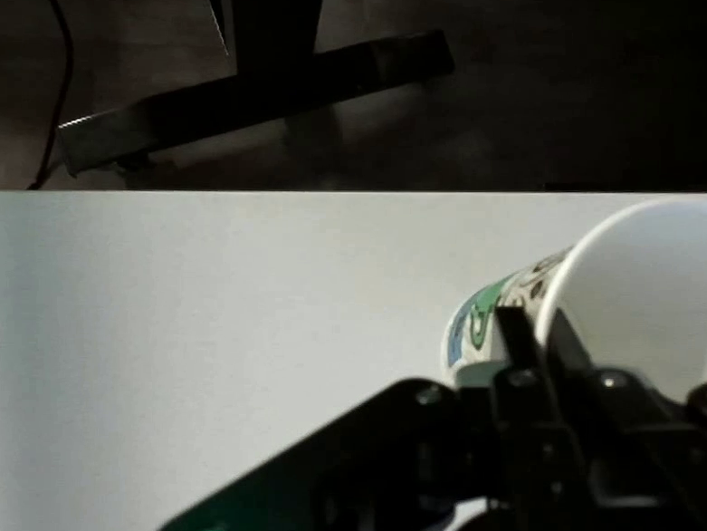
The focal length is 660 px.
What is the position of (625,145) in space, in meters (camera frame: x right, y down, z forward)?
(0.596, -0.263, 1.421)

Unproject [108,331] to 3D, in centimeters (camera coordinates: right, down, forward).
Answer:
(-9.8, 2.7, 27.6)

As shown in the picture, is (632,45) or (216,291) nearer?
(216,291)

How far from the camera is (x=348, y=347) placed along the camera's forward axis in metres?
0.288

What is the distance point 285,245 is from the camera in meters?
0.289

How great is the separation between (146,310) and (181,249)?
29mm

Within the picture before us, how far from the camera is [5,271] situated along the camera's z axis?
0.273m

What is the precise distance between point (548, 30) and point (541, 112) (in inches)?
7.32

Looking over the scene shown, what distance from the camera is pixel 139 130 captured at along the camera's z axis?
3.842ft

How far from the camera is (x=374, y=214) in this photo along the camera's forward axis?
29.6 centimetres

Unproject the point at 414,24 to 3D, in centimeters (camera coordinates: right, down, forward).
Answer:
(12.7, -49.6, 138.2)

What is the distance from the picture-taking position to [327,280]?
0.951 ft

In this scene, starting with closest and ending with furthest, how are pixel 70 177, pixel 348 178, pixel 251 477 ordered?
pixel 251 477, pixel 70 177, pixel 348 178

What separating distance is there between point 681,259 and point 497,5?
4.485ft

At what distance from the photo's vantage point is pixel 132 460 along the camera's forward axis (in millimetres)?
272

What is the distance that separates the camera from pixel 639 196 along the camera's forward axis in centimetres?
31.6

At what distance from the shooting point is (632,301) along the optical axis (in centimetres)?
20.3

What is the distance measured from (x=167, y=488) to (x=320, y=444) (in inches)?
7.48

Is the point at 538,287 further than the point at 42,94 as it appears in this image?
No

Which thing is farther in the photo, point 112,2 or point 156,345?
point 112,2

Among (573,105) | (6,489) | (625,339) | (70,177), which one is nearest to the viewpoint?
(625,339)

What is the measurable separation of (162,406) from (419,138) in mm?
1141

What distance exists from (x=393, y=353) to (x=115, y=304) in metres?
0.117
